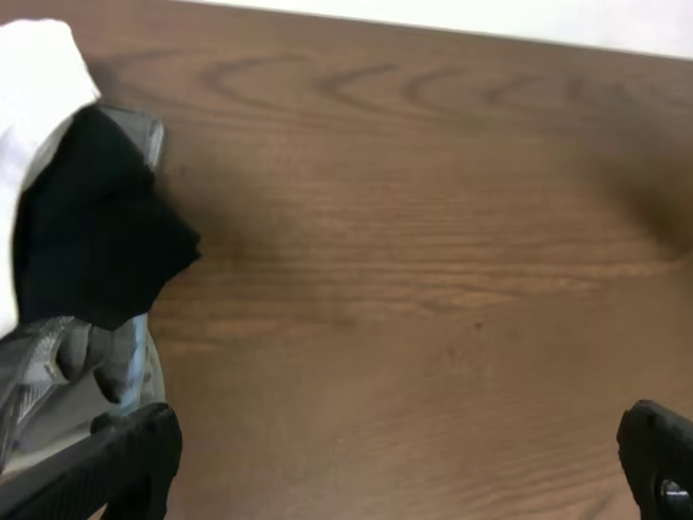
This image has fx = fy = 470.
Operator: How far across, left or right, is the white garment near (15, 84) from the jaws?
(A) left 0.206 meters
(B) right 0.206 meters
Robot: A
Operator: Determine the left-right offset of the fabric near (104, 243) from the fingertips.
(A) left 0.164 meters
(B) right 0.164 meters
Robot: A
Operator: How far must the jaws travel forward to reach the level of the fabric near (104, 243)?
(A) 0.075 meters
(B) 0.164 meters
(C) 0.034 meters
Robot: B
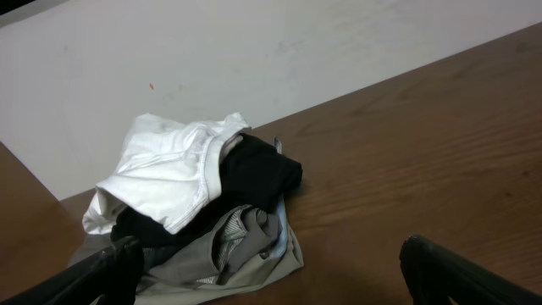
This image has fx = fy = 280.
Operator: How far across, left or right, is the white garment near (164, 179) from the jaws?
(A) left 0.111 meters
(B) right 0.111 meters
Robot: A
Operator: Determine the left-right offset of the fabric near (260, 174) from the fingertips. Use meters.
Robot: left 0.014 meters
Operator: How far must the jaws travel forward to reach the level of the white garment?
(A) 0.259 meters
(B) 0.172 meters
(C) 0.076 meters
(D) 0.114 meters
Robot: B
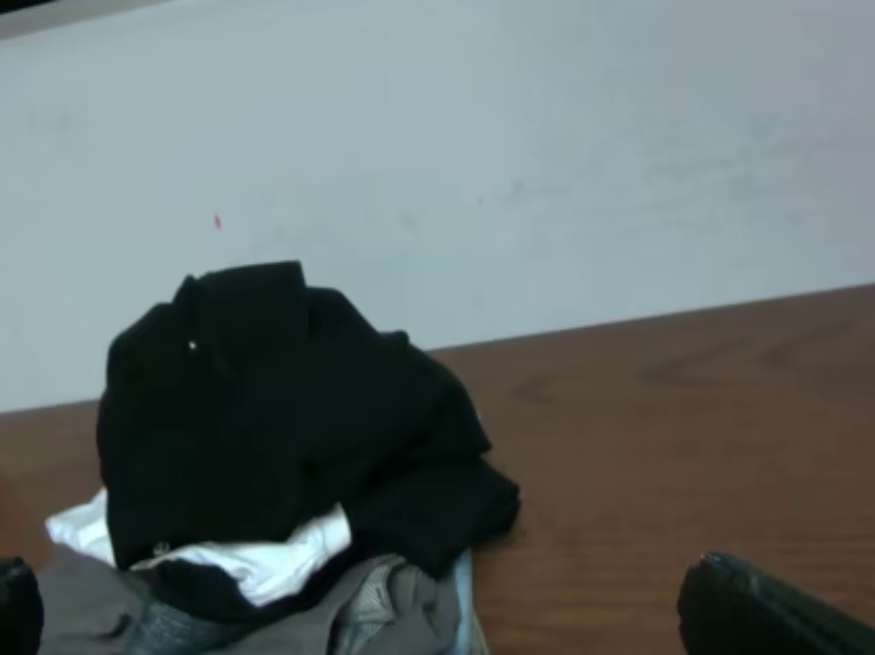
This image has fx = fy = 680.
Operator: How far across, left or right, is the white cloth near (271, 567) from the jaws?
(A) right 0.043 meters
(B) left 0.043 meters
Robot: B
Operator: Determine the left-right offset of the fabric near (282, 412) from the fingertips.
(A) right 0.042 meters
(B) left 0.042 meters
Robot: B
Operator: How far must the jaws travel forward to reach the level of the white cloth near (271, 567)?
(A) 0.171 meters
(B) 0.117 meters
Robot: A
